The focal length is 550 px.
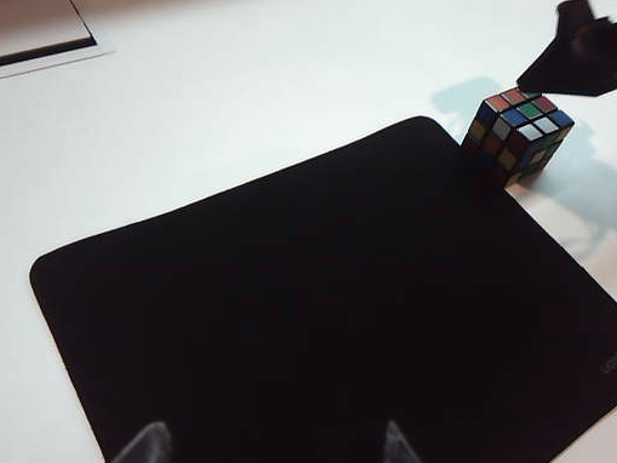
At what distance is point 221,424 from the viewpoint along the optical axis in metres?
0.333

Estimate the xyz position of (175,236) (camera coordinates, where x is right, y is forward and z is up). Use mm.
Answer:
(-97, 404, -4)

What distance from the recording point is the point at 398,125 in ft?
1.650

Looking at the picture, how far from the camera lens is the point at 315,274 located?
0.401 metres

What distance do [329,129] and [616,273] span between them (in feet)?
0.881

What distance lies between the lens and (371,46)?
57.2cm

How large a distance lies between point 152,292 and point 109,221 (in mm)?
70

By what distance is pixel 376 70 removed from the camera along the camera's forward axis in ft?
1.805

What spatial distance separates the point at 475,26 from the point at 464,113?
0.501 feet

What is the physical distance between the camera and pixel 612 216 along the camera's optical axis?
0.476m

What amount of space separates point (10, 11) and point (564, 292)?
55.0cm

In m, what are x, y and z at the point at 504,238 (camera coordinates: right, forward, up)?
(0.160, 0.443, -0.005)

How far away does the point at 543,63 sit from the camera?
1.244 ft

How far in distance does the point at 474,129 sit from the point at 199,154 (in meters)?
0.236

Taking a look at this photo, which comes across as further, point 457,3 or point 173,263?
point 457,3

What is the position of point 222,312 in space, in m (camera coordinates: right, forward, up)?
(-0.058, 0.374, -0.054)

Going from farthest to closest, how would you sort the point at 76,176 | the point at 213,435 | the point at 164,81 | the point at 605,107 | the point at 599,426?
1. the point at 605,107
2. the point at 164,81
3. the point at 76,176
4. the point at 599,426
5. the point at 213,435

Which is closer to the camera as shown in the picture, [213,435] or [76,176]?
[213,435]

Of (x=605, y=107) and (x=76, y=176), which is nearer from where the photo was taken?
(x=76, y=176)

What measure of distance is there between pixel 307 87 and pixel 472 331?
27.3 centimetres

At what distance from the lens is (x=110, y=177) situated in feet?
1.413

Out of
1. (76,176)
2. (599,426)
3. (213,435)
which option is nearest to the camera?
(213,435)

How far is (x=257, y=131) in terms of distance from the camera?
48.0 cm
